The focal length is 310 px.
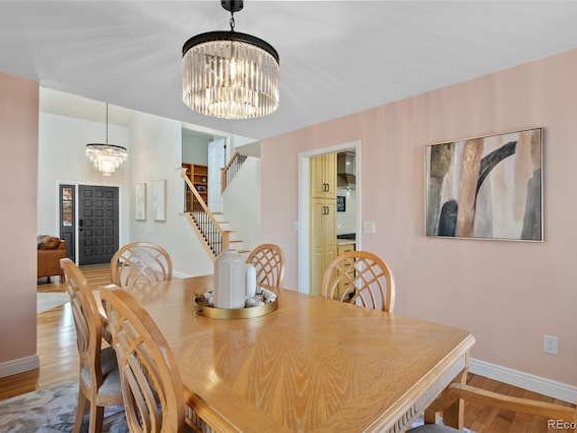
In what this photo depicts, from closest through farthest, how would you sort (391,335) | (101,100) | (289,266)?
(391,335) < (101,100) < (289,266)

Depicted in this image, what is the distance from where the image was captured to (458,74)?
2.38 metres

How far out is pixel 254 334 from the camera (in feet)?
4.01

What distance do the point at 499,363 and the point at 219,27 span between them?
9.78 feet

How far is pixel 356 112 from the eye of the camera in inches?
127

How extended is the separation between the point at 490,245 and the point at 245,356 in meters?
2.14

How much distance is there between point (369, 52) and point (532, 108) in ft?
3.99

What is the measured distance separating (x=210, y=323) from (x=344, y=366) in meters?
0.63

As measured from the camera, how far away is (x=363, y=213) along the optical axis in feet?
10.5

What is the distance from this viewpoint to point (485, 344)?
2.39m

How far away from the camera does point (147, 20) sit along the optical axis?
1.75 meters

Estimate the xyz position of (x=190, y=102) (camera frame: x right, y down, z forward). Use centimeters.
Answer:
(-51, -60, 165)

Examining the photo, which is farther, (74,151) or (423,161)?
(74,151)

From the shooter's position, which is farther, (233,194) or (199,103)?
(233,194)

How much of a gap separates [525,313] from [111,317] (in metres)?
2.57

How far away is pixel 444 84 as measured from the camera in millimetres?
2555

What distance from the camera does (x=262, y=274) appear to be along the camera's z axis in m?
2.84

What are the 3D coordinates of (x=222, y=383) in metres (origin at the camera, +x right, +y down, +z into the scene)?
(-0.18, 0.45, 0.85)

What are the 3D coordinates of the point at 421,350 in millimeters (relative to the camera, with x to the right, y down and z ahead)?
(460, 463, 1092)

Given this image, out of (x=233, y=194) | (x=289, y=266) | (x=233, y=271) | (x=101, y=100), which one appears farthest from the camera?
(x=233, y=194)

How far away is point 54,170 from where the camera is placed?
7364 mm

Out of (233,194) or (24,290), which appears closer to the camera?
(24,290)

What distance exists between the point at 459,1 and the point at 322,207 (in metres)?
2.89
